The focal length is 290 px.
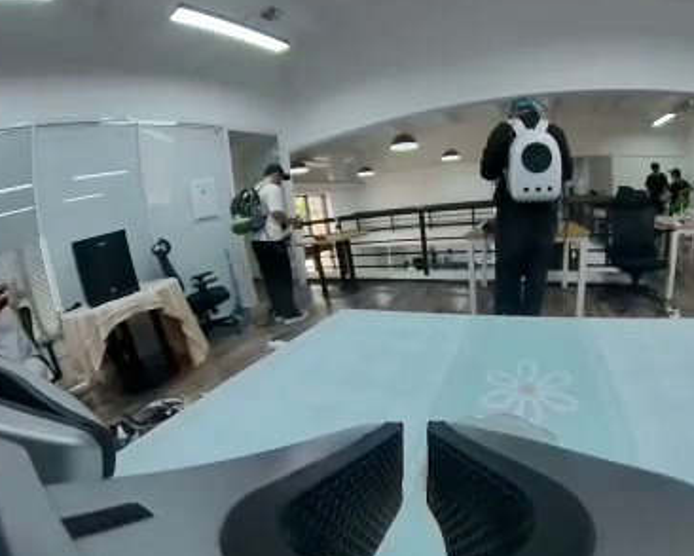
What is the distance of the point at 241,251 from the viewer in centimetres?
349.1

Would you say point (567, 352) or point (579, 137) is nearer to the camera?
point (567, 352)

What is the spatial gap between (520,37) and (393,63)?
4.658ft

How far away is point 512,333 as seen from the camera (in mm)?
536

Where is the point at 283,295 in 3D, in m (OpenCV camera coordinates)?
(-0.652, 0.173, 3.004)

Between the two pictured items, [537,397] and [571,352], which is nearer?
[537,397]

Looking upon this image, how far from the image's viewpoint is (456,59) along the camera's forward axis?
244.0cm

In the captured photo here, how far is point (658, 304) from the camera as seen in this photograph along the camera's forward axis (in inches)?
58.79

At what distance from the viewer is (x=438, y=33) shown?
2428mm

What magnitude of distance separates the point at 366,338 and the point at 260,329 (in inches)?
95.79

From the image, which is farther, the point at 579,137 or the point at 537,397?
the point at 579,137

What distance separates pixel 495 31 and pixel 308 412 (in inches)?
139.10

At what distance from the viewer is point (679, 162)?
115.92 inches

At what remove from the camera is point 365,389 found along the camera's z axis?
48.3 centimetres

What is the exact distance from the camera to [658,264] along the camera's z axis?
57.37 inches

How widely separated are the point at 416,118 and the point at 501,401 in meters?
3.383

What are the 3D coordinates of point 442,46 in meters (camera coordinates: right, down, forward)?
(0.883, -2.503, 2.462)

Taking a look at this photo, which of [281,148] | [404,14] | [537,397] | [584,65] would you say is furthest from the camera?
[281,148]

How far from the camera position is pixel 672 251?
1.424 m

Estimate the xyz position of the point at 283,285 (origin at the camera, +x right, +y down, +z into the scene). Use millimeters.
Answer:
(-647, 76, 2984)

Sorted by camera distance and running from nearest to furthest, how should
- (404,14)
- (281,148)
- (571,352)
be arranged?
(571,352)
(404,14)
(281,148)

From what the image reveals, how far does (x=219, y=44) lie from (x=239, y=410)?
13.432 ft

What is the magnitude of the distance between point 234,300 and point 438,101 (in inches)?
126.20
